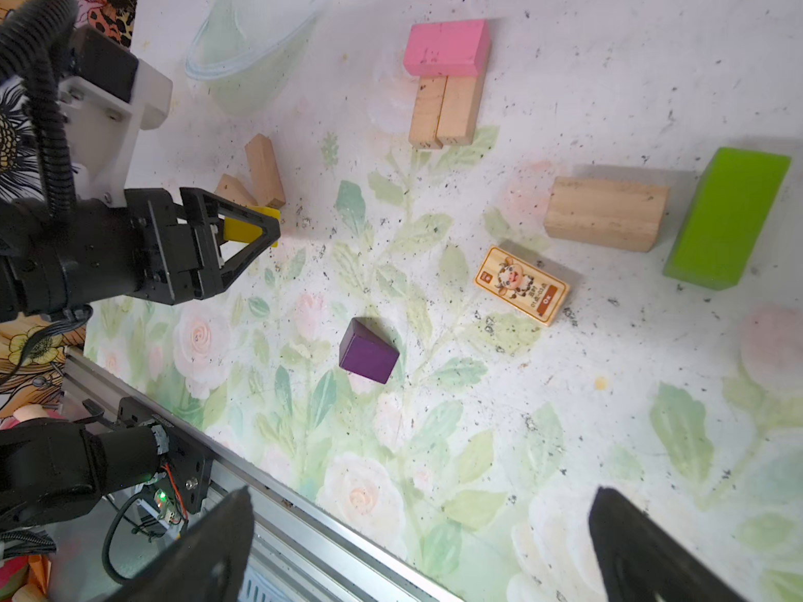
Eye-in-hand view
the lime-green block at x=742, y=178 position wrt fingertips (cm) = right: 16.0, then up: 6.6, then forward: 11.6
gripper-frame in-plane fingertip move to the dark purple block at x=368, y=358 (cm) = left: 4.1, then down: 7.1
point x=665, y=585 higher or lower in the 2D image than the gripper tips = lower
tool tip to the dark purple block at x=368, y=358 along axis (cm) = 17.3
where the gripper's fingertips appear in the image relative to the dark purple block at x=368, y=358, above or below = below
